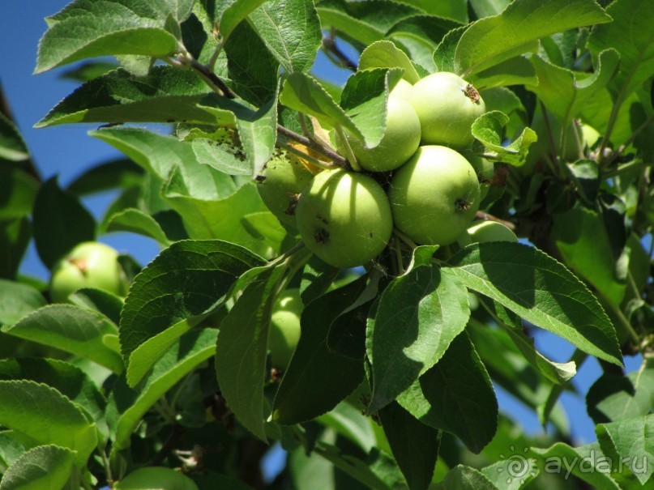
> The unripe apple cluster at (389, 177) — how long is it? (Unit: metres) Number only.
0.10
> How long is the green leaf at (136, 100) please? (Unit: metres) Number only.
0.08
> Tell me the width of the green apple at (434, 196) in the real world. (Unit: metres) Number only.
0.04
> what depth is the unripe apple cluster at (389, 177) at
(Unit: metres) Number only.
0.55
